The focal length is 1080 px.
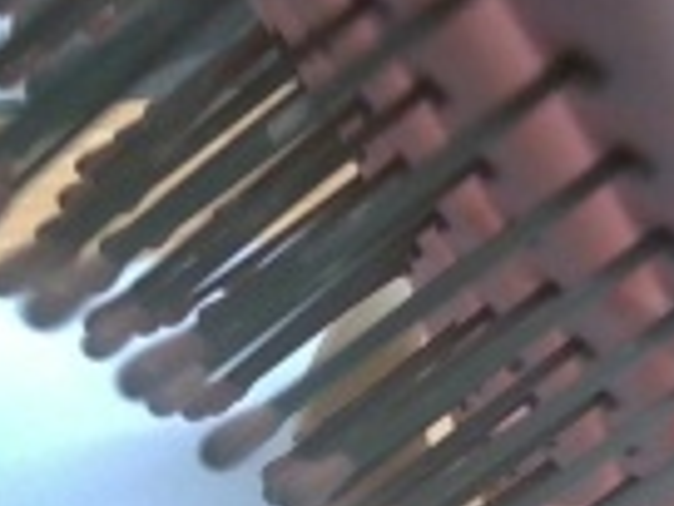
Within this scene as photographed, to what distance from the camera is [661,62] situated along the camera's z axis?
0.149 feet

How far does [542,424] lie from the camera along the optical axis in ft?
0.19

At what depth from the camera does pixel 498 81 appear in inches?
1.88

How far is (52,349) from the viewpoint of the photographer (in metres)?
0.25

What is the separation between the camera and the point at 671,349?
54 mm

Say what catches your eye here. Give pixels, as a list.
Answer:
- pink brush (522, 200)
